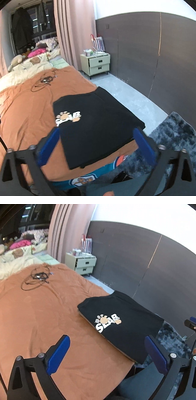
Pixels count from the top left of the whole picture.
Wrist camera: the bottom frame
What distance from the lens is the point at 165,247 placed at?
746mm

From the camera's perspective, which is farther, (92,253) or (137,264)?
(92,253)

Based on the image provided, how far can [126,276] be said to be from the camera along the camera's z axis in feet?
4.13

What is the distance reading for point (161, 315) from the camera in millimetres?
1060

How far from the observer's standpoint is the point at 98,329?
34.1cm

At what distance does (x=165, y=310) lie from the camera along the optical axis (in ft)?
3.28

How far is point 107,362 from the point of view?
283 mm

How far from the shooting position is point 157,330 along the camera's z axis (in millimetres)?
340

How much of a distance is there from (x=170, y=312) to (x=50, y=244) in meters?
2.00

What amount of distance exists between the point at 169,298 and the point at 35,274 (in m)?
1.46

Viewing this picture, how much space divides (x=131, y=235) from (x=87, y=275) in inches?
41.43

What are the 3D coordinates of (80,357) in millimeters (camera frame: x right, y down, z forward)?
(-64, 193, 278)

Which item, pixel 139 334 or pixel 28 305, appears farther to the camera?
pixel 28 305

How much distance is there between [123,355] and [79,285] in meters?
0.50

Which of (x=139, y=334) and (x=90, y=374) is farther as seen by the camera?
(x=139, y=334)

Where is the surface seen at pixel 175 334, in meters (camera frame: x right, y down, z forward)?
(1.110, 0.452, 0.932)

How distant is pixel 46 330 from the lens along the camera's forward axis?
0.33 metres
